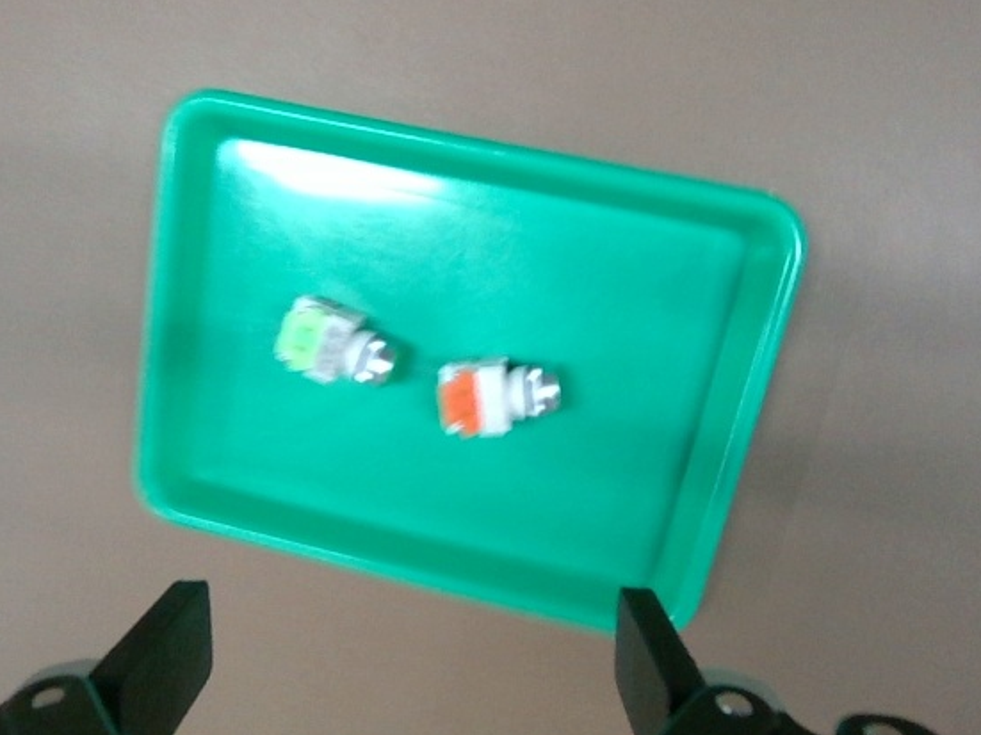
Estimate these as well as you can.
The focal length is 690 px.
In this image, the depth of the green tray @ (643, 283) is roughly 14.8 in.
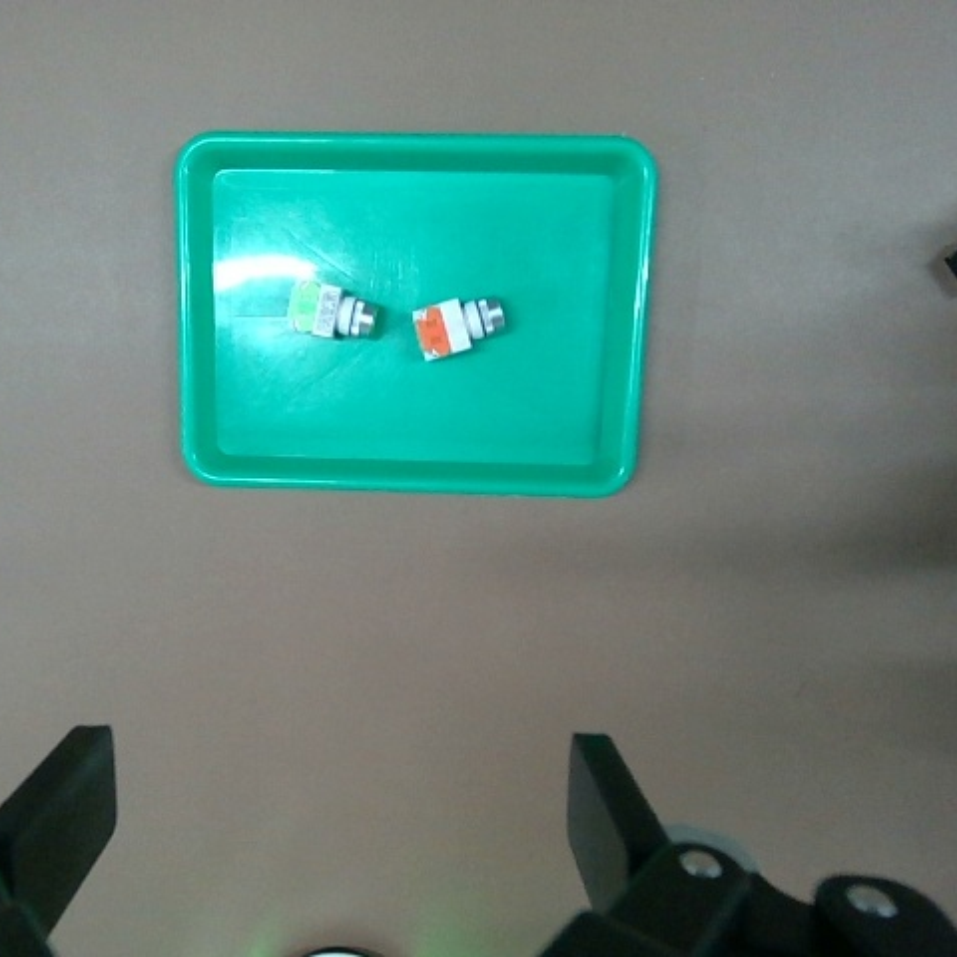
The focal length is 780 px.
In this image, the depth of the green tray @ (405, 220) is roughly 22.3 in.
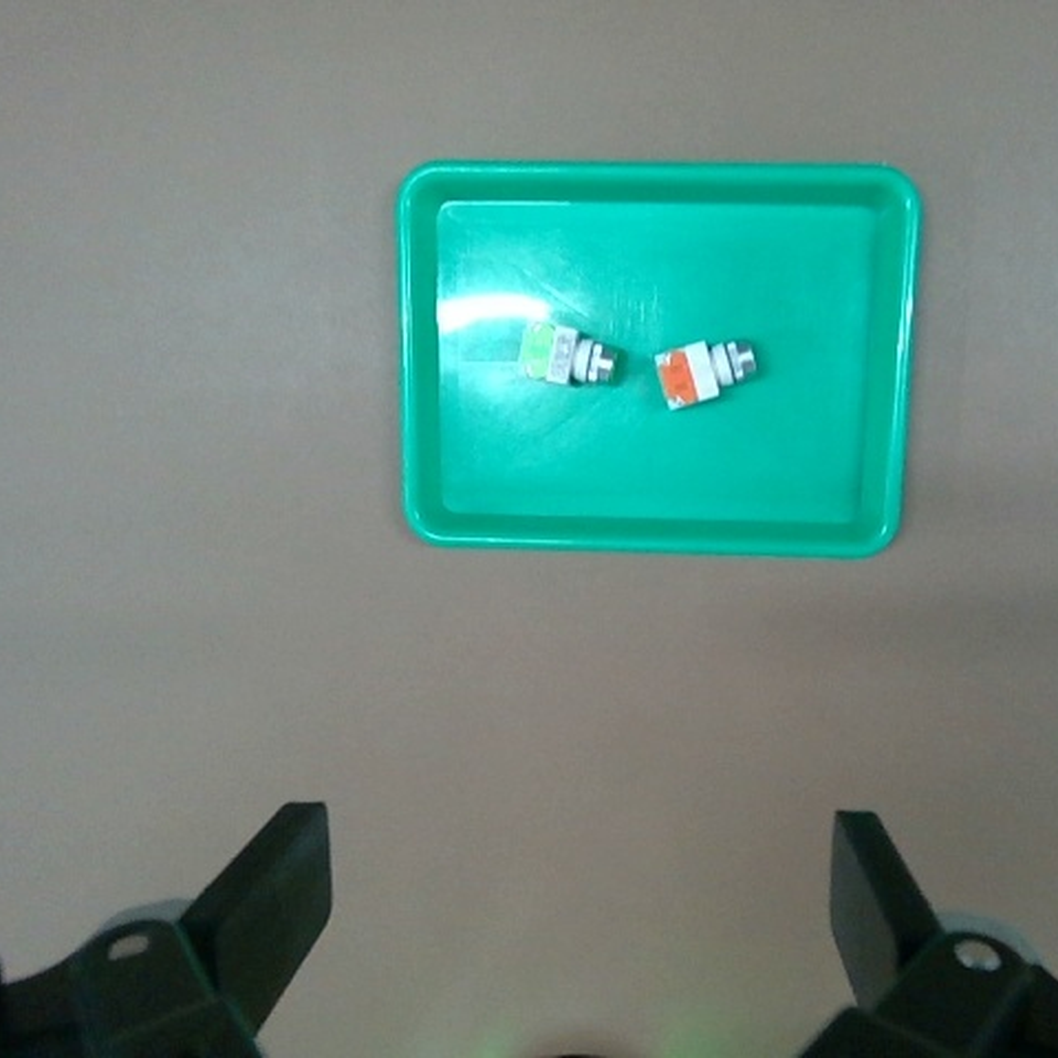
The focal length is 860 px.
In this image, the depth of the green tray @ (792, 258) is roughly 22.5 in.
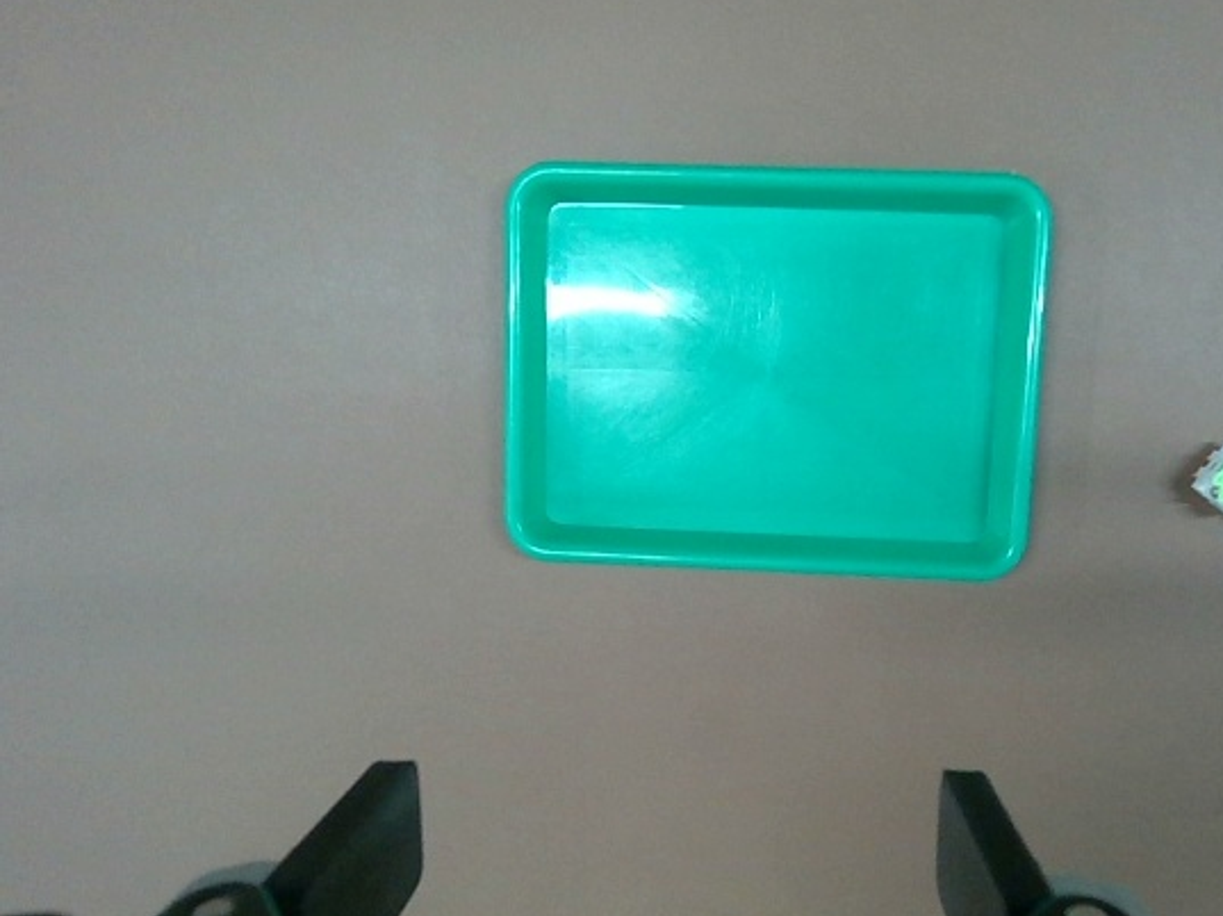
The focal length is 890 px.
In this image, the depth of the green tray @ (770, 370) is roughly 22.9 in.
